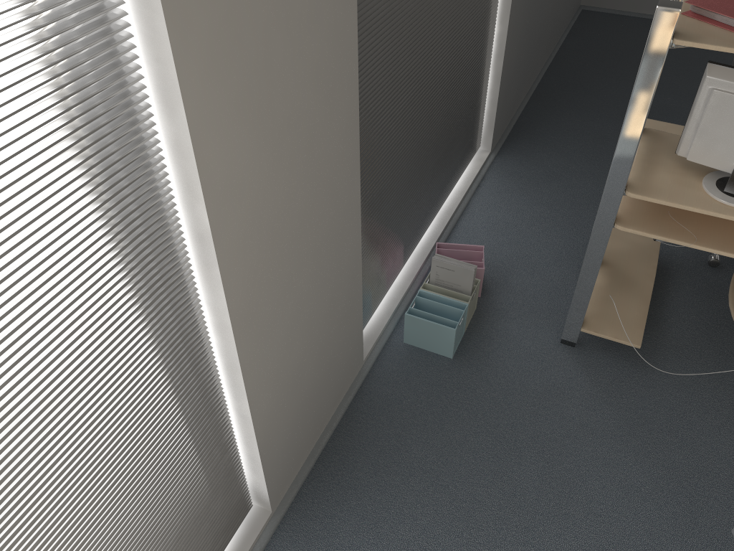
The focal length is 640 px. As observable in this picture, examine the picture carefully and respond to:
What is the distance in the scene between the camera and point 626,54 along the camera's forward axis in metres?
5.51

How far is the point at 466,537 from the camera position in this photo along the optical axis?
233 cm

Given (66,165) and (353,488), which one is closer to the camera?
(66,165)

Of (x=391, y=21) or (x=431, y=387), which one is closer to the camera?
(x=391, y=21)

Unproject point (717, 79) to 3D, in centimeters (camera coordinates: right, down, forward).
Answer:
(125, -70, 226)

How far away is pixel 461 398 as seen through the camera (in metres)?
2.80

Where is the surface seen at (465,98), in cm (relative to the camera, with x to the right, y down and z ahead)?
(55, -98, 353)

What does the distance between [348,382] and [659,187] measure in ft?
4.86

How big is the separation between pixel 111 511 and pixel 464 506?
1.36 metres

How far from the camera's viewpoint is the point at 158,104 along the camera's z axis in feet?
4.24

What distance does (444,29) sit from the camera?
2864 millimetres

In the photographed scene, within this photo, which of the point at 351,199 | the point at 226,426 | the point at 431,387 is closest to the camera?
the point at 226,426

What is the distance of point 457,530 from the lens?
7.71 ft

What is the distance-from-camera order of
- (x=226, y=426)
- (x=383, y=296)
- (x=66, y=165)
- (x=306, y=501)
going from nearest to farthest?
(x=66, y=165) < (x=226, y=426) < (x=306, y=501) < (x=383, y=296)

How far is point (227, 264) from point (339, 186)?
625 mm

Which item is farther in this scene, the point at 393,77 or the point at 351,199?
the point at 393,77

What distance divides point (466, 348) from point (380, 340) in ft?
1.35

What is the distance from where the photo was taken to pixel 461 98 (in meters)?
3.46

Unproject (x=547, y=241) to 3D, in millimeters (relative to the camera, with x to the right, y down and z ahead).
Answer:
(1023, -193, 3607)

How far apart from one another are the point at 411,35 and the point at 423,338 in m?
1.32

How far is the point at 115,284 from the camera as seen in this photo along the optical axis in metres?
1.32

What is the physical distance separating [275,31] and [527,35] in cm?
327

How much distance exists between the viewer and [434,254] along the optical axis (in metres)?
3.49
